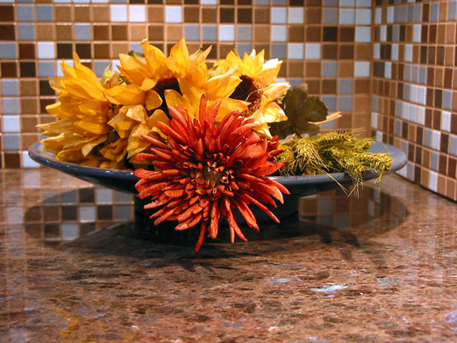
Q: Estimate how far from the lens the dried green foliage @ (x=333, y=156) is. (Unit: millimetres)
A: Depth: 1049 millimetres.
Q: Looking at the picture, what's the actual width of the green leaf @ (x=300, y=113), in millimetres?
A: Just about 60 millimetres.
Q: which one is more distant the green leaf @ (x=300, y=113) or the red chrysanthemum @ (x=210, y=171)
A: The green leaf is further away.
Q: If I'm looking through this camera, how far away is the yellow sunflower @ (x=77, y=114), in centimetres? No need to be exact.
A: I'd estimate 107 centimetres.
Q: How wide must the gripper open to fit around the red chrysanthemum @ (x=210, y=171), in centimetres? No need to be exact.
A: It's about 14 centimetres across.
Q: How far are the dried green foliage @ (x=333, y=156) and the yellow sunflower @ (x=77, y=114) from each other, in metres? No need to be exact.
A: It comes to 0.27 metres.
